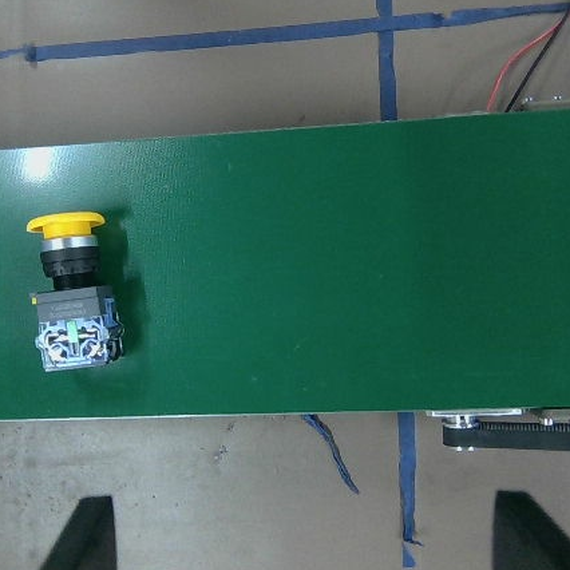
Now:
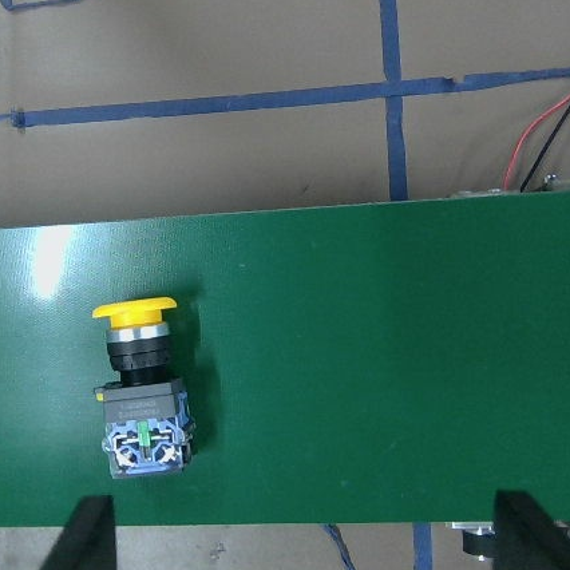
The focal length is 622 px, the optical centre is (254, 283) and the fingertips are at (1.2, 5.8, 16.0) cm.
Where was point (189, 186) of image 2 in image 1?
[191, 117]
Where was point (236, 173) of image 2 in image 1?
[235, 104]
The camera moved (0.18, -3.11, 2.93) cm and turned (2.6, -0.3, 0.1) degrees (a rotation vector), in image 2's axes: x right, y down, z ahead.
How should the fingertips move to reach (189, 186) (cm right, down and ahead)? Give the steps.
Same point in image 1: (191, 117)
Lens distortion: small
Corrected for the turn = (191, 117) rotated by (-2.6, 0.3, -0.1) degrees = (195, 147)
Parallax in y = 147 - 186 = -39 px
Pixels from centre = 147 - 283 = -136 px
Depth = (focal length * move down - pixels from centre * move ahead) / parallax = (622 * (-3.11) - (-136) * 2.93) / (-39) = (-1934.42 - (-398.48)) / (-39) = -1535.94 / (-39) = 39.4 cm
Right of the camera = (x - centre x) * depth / focal length = (189 - 254) * 39.4 / 622 = -4.1 cm
Down from the camera = (y - centre y) * depth / focal length = (186 - 283) * 39.4 / 622 = -6.1 cm
From the fingertips = (right, down, depth) - fingertips = (-4.1, -6.1, 39.4) - (1.2, 5.8, 16.0) = (-5.3, -11.9, 23.4) cm
If I closed now, would that point be between the fingertips? no
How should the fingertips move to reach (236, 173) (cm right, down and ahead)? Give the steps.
Same point in image 1: (235, 104)
Lens distortion: small
Corrected for the turn = (235, 104) rotated by (-2.6, 0.3, -0.1) degrees = (238, 134)
Parallax in y = 134 - 173 = -39 px
Pixels from centre = 134 - 283 = -149 px
Depth = (focal length * move down - pixels from centre * move ahead) / parallax = (622 * (-3.11) - (-149) * 2.93) / (-39) = (-1934.42 - (-436.57)) / (-39) = -1497.85 / (-39) = 38.4 cm
Right of the camera = (x - centre x) * depth / focal length = (236 - 254) * 38.4 / 622 = -1.1 cm
Down from the camera = (y - centre y) * depth / focal length = (173 - 283) * 38.4 / 622 = -6.8 cm
From the fingertips = (right, down, depth) - fingertips = (-1.1, -6.8, 38.4) - (1.2, 5.8, 16.0) = (-2.3, -12.6, 22.4) cm
If I closed now, would that point be between the fingertips? no
